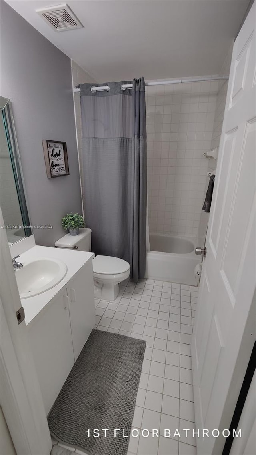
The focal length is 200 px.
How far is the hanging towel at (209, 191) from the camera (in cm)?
175.5
